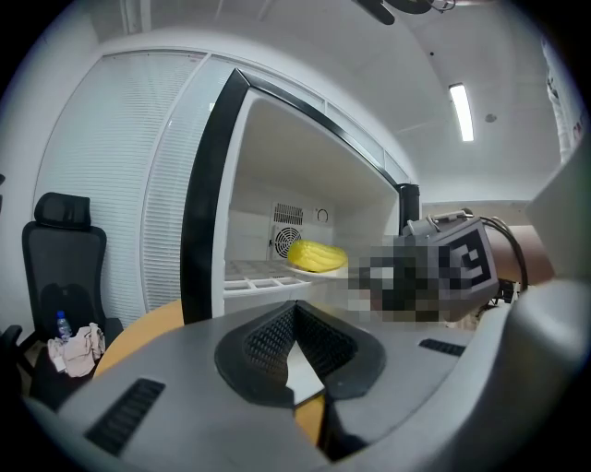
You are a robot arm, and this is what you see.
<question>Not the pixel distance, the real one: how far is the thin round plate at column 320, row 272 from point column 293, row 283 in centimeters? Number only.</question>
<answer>6</answer>
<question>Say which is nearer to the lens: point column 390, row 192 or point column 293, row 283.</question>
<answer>point column 293, row 283</answer>
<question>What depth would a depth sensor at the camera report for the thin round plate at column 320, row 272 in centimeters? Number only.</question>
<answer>21</answer>
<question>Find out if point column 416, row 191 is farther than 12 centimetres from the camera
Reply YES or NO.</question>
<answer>YES</answer>
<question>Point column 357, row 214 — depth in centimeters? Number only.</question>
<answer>37</answer>
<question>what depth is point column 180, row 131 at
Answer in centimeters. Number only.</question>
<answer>51</answer>
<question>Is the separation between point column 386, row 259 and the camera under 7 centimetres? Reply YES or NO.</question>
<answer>NO</answer>
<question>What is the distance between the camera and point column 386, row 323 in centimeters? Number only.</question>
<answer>7</answer>
